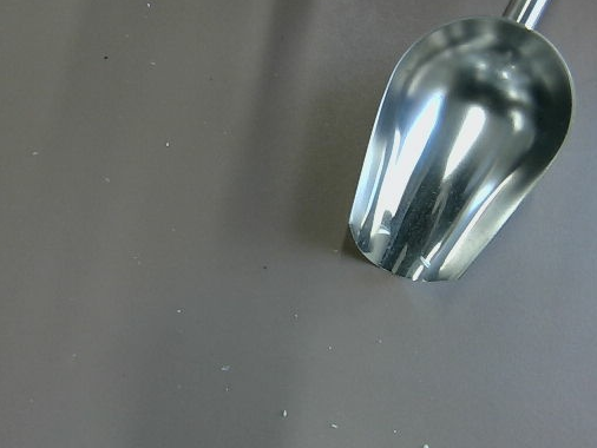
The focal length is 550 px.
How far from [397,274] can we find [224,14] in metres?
0.192

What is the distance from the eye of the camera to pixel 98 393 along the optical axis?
31.9cm

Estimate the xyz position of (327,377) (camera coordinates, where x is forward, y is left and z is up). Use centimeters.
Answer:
(31.7, -1.7, -8.9)

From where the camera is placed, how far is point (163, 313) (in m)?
0.322

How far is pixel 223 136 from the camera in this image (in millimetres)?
331

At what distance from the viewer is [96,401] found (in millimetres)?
318

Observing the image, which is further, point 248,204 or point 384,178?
point 248,204

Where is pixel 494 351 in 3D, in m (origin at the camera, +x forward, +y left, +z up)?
(0.316, -0.112, -0.073)

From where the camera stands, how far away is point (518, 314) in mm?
318

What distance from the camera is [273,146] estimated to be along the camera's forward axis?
330 mm

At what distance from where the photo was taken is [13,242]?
0.328 meters

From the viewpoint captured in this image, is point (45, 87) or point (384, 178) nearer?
point (384, 178)

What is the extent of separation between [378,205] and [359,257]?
36 mm

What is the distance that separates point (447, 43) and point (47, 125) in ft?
0.798

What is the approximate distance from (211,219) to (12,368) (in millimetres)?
148

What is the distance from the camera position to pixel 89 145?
33.3 cm

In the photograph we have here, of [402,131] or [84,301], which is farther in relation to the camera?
[84,301]

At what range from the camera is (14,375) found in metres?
0.321

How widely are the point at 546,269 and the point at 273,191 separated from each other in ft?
0.541

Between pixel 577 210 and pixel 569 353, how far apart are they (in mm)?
82

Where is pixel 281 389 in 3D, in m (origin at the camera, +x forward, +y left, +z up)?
(0.317, 0.010, -0.096)
